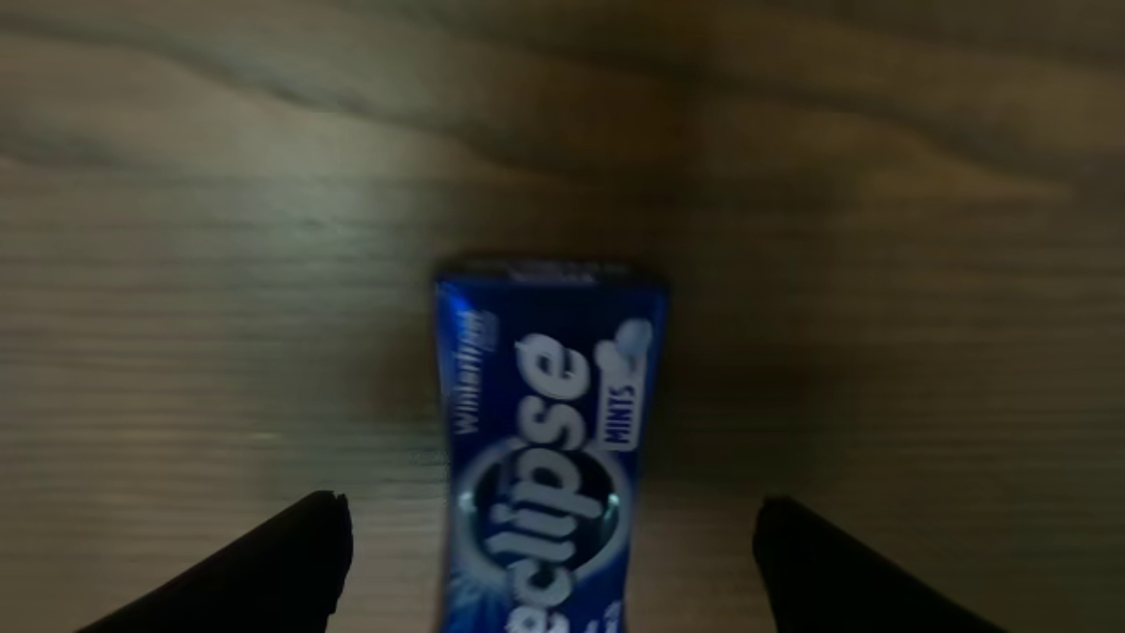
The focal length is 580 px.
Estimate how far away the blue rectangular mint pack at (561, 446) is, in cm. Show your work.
Physical size ≈ 3.2 cm
Edges: (450, 446), (638, 446)
Size in the image = 638 - 450 = 188 px
Distance from the camera = focal length · physical size / size in the image = 580 · 3.2 / 188 = 9.9 cm
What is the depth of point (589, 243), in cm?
11.4
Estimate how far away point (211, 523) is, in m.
0.124
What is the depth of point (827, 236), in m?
0.117
